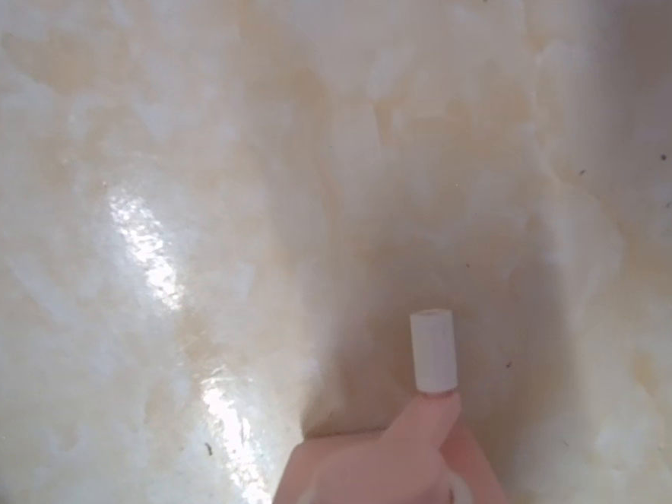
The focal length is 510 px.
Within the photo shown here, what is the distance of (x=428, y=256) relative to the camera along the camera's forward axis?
5.76 inches

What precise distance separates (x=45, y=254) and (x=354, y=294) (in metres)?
0.087

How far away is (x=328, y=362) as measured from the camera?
15.3 centimetres

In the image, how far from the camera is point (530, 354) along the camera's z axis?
0.150 meters

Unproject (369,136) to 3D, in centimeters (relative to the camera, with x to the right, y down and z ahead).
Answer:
(1.0, -2.9, 14.1)

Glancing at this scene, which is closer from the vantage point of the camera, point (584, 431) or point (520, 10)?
point (520, 10)

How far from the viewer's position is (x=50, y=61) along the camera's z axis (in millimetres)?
141

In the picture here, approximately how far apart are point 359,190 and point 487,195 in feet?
0.118

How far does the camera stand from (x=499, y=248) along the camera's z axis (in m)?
0.145

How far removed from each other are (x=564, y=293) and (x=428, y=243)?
4.3 cm

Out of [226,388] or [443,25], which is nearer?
[443,25]

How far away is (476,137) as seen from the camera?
0.140 meters

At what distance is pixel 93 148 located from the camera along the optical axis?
0.145 meters

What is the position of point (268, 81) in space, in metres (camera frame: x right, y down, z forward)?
(-0.017, -0.042, 0.140)

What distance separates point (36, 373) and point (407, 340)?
11.0 centimetres

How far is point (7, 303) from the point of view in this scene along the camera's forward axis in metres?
0.154

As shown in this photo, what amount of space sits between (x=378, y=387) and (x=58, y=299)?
0.096m

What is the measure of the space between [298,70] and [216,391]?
90mm

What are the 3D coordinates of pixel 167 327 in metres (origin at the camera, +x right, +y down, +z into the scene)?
(-0.048, 0.021, 0.154)

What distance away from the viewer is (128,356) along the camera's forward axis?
0.510 ft
